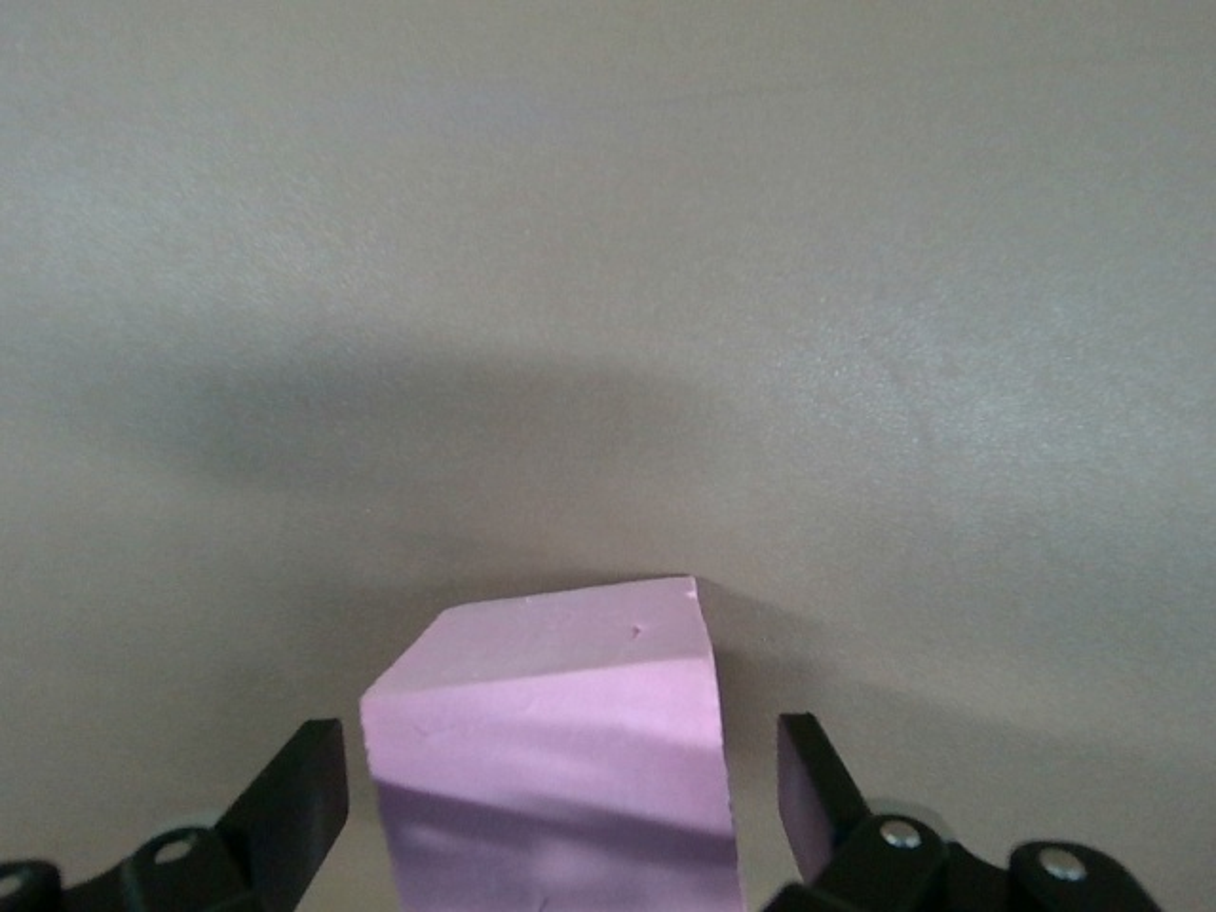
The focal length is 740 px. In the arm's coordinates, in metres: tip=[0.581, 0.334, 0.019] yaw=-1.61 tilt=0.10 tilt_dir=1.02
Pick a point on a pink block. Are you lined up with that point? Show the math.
Pink block: at (551, 753)
Where the gripper would land: (564, 726)
Offset right in the image ≈ 0.004 m
Offset up in the image ≈ 0.012 m, ignoring height (the point only appears below the landing spot because of the viewpoint)
Image right, in the arm's axes = (cos(yaw), sin(yaw)) = (cos(-1.61), sin(-1.61)) = (-0.039, -0.999)
Image up, in the arm's axes = (-sin(yaw), cos(yaw)) = (0.999, -0.039)
Move = offset right × image right + offset up × image up = 0.004 × (-0.039, -0.999) + 0.012 × (0.999, -0.039) = (0.012, -0.004) m
Target = tip + move = (0.581, 0.334) + (0.012, -0.004) = (0.593, 0.330) m
Length of the move = √(0.012² + (-0.004)²) = 0.013 m
Lined up (within 0.02 m)? 0.013 < 0.02, so yes
